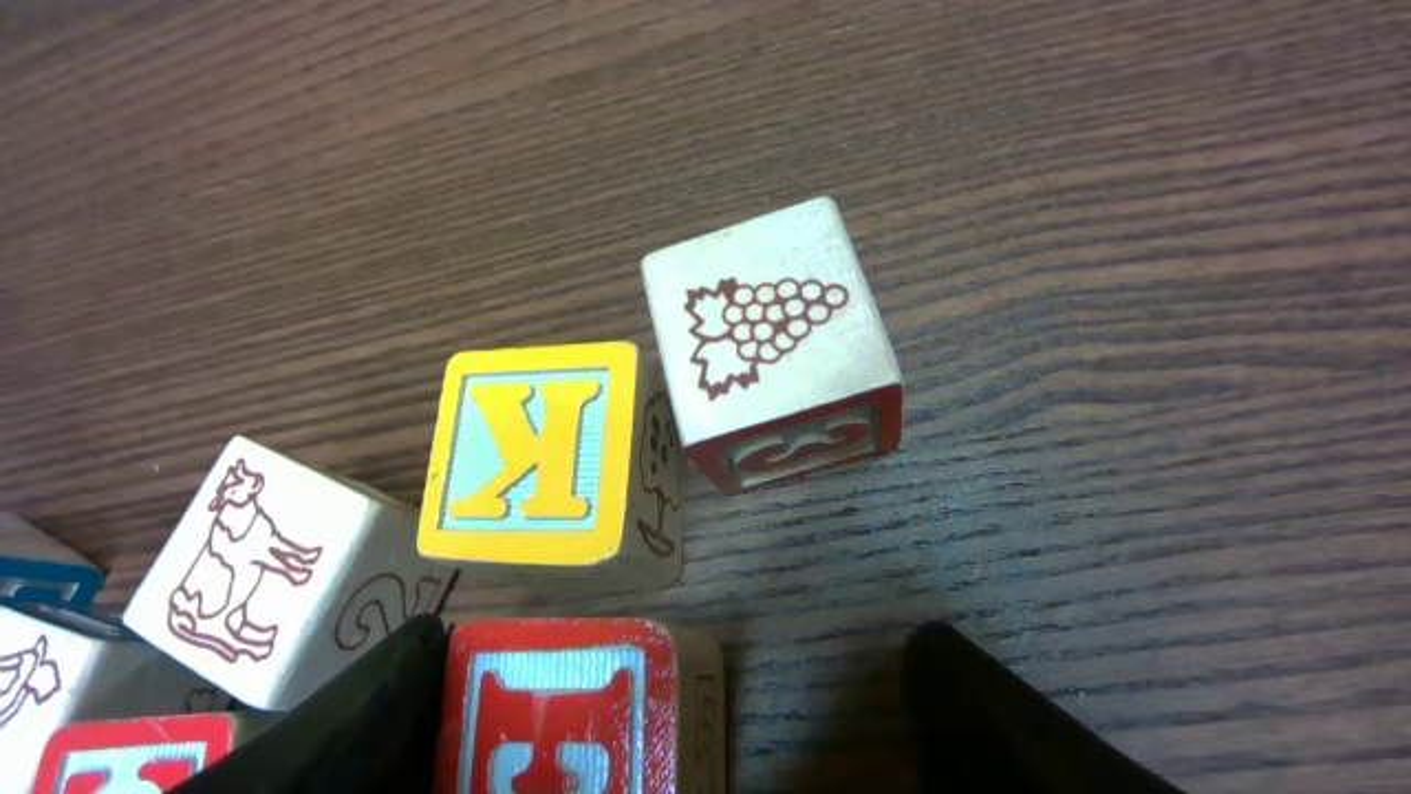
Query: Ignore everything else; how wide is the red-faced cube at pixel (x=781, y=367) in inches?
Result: 1.1
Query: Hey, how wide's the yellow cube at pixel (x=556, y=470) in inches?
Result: 1.5
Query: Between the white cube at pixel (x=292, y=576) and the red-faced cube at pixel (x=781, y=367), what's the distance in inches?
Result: 2.9
